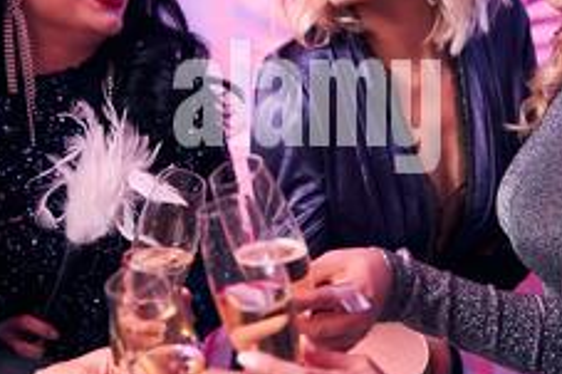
Q: Less than 200 centimetres between the lens and the woman with platinum blonde hair @ (560, 149)?
A: Yes
Q: Estimate how far from the lens the dangling earring @ (21, 60) is. (Unit: centimetres)
A: 114
Q: Out of the champagne flute @ (253, 281) and the white feather decoration, which one is the farther away?
A: white feather decoration
Q: distance camera the sequined black dress @ (43, 251)
(Unit: centimetres)
A: 108
Q: I'm checking: pixel (107, 236) further than 190 centimetres from the camera?
A: No
Q: 50 centimetres — is pixel (273, 147) closer than that to the camera?
A: No
Q: Could you work out the distance between the champagne flute @ (253, 281) and the sequined black dress @ (43, 251)? (Unit: centimetres)
A: 39
Q: What's the camera depth reading for pixel (397, 196)? (Unit: centimetres)
A: 121
